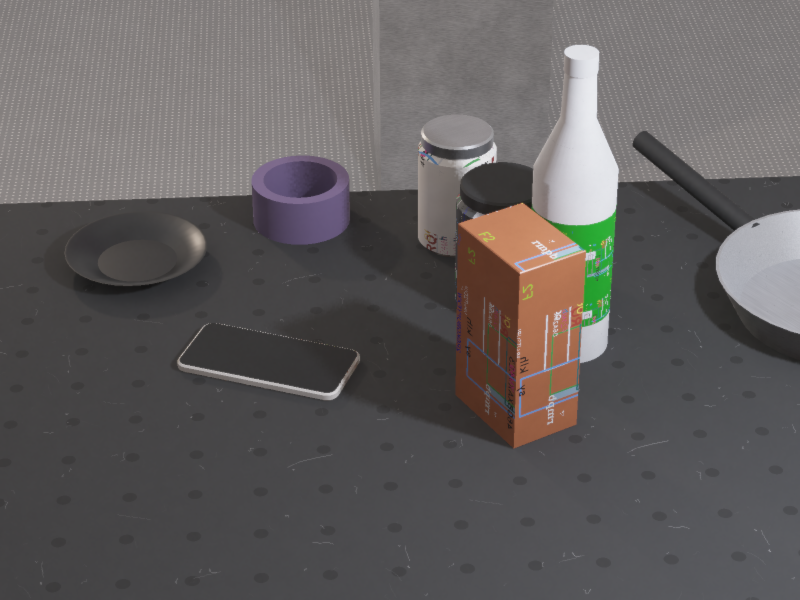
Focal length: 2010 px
Operator: Depth estimate for point (7, 252), please. I need it in m.
Robot: 2.0
Operator: 1 m — is point (493, 277) closer than that to the camera?
Robot: No.
Operator: If I'm looking through this camera, how far away is the bottle at pixel (581, 190)? I need it in m.
Robot: 1.8
